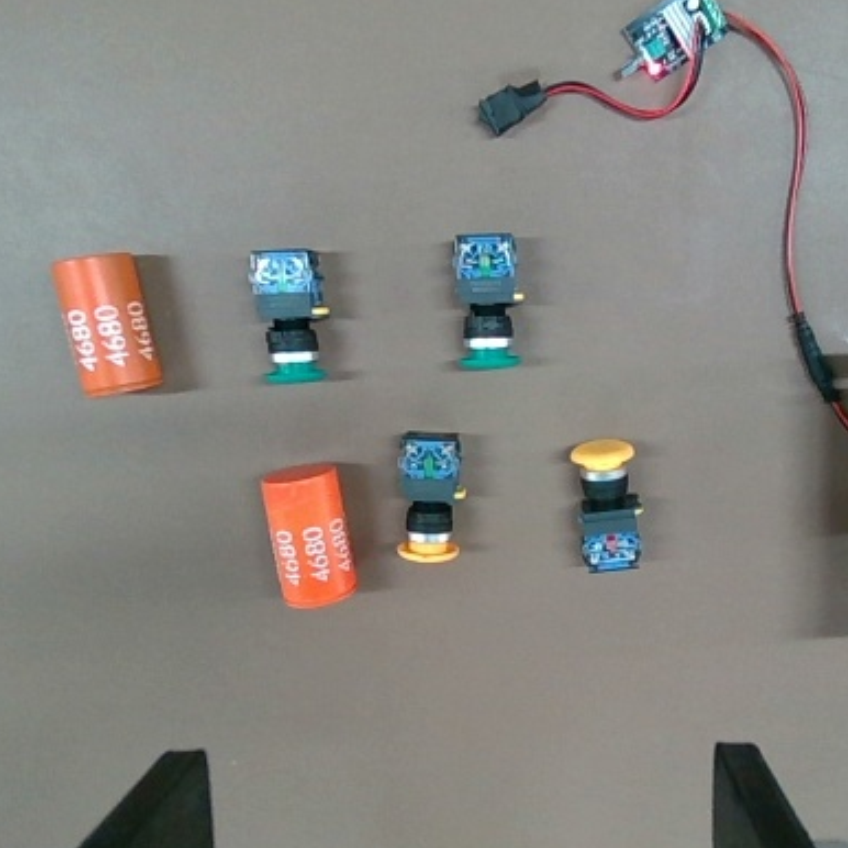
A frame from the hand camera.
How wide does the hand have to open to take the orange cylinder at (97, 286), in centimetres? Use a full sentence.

Edge to edge, the orange cylinder at (97, 286) spans 4.4 cm.

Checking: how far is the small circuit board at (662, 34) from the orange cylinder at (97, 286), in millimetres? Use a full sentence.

distance from the small circuit board at (662, 34) to the orange cylinder at (97, 286) is roughly 351 mm

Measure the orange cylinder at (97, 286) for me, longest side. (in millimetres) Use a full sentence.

Based on the photo, the length of the orange cylinder at (97, 286) is estimated at 79 mm.

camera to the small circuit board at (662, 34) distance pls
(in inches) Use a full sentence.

Seen from the camera, the small circuit board at (662, 34) lies at a depth of 18.8 in.

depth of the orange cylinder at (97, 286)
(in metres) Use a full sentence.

The orange cylinder at (97, 286) is at a depth of 0.482 m.

